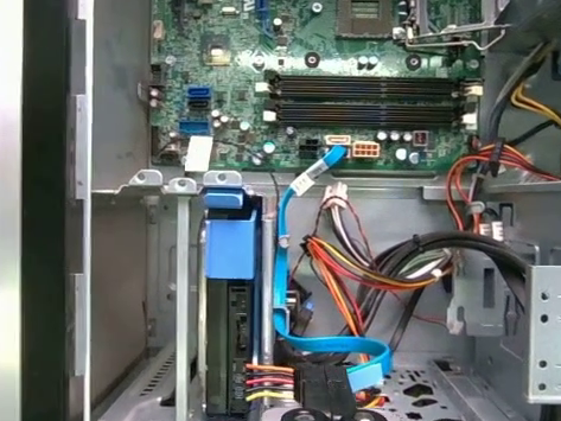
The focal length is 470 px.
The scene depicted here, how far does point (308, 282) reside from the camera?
362 mm

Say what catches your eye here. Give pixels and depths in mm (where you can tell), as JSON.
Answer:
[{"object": "blue data cable", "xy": [323, 344]}, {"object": "disk", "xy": [228, 335], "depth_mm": 215}]

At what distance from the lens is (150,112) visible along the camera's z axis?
34.9 cm

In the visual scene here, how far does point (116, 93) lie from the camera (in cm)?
29.5

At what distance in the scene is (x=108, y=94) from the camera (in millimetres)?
283

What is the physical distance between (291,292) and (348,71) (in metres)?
0.167

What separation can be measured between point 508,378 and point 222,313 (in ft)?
0.650

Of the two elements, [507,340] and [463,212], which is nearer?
[507,340]

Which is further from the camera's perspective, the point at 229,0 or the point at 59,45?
the point at 229,0

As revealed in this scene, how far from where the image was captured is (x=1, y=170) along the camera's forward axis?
374 mm

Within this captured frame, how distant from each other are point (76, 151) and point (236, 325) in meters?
0.103

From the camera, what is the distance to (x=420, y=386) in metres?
0.323

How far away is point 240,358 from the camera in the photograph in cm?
21.4

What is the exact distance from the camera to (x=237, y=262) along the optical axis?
21.0 cm

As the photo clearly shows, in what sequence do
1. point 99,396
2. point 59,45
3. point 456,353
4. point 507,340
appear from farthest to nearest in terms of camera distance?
1. point 456,353
2. point 507,340
3. point 99,396
4. point 59,45

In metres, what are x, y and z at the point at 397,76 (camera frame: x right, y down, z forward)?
(0.087, -0.099, 0.343)

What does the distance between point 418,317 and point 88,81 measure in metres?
0.282

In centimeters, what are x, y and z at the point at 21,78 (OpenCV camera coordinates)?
(-10.7, -5.4, 19.4)
